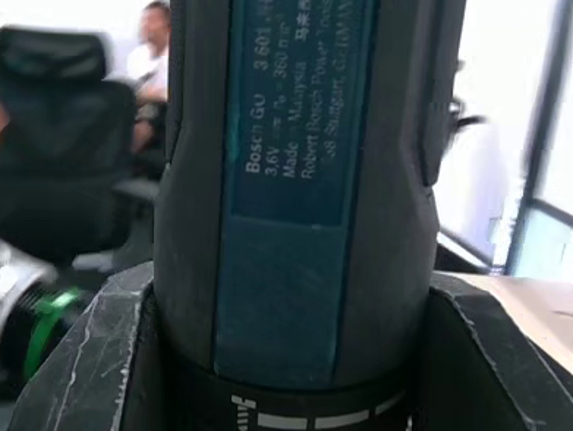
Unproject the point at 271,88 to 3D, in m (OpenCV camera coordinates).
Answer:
(-0.002, -0.014, 0.063)

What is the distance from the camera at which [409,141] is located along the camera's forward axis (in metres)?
0.07

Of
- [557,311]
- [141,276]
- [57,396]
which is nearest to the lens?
[57,396]

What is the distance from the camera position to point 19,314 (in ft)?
1.02

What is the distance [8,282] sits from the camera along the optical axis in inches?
12.44

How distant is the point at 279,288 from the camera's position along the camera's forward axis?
68 mm

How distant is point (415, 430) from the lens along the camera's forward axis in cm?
8.8

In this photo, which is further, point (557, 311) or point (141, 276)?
point (557, 311)

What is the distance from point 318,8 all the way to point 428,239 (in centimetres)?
3.1

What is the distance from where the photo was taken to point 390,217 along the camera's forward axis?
6.8cm

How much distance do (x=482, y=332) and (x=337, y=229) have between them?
2.2 centimetres

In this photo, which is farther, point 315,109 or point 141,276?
point 141,276

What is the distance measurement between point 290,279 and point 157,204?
2.0 centimetres

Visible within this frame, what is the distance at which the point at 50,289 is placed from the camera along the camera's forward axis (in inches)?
12.97

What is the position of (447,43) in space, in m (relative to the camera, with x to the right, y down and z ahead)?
(0.018, -0.019, 0.066)

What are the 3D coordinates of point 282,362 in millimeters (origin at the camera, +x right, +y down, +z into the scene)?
(-1, 18, 71)

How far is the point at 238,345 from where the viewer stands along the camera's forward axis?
0.232 ft

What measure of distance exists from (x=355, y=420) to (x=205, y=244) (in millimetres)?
31

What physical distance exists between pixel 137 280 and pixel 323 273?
0.03 meters

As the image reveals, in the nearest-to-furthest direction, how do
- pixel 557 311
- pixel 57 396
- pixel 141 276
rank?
pixel 57 396, pixel 141 276, pixel 557 311

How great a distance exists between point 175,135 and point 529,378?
0.160ft

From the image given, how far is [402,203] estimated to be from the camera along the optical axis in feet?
0.22

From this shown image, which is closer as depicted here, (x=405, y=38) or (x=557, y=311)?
(x=405, y=38)
